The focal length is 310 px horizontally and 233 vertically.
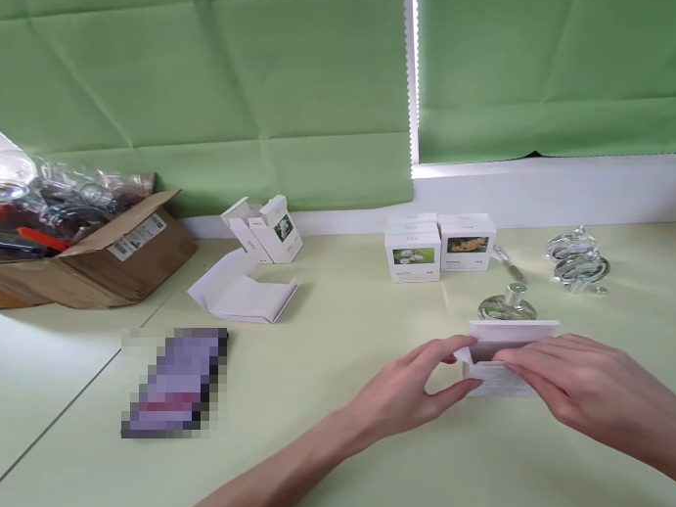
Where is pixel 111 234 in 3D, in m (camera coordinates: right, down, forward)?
(-0.301, -0.030, 0.497)

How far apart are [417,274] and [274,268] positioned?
10.46 inches

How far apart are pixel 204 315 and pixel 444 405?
409 mm

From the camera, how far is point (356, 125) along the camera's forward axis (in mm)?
506

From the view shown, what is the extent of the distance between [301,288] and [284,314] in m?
0.07

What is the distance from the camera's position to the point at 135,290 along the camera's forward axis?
22.09 inches

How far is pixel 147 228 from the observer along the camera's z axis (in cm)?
60.9

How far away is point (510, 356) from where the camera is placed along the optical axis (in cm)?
20.7

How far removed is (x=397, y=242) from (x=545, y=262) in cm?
26.7

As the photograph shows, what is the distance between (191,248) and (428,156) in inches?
20.28

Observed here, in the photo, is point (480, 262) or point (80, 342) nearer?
point (480, 262)

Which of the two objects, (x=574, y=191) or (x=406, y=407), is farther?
(x=574, y=191)

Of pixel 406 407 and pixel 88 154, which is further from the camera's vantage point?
pixel 88 154

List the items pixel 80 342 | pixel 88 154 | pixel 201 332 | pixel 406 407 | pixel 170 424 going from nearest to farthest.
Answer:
1. pixel 406 407
2. pixel 170 424
3. pixel 201 332
4. pixel 80 342
5. pixel 88 154

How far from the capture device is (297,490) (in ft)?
0.77

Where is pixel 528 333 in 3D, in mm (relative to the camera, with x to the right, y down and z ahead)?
(169, 93, 242)

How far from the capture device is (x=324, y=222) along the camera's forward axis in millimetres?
693

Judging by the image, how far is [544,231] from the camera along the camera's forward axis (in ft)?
1.69

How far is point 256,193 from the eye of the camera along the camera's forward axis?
0.62 meters

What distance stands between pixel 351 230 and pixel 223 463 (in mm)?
509

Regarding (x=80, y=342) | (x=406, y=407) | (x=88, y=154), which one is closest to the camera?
(x=406, y=407)

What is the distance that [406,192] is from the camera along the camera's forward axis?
1.780 ft

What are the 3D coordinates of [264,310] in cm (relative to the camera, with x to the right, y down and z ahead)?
(-10.7, 11.5, 48.4)
